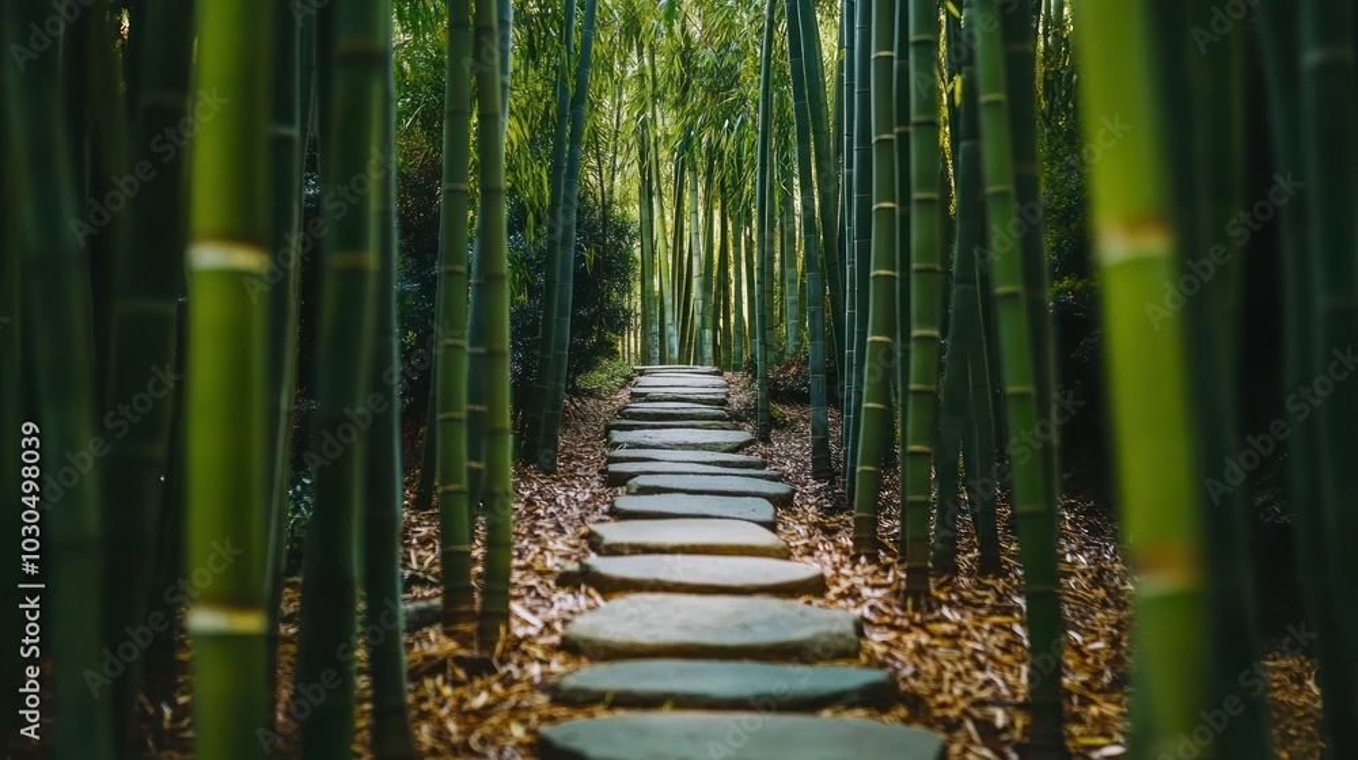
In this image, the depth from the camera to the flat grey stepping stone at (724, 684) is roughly 236 cm.
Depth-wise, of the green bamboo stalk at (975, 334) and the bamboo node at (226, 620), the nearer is the bamboo node.
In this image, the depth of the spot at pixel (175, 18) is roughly 162 cm.
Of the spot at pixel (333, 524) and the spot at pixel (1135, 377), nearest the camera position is the spot at pixel (1135, 377).
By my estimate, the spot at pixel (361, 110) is 146 cm from the camera.
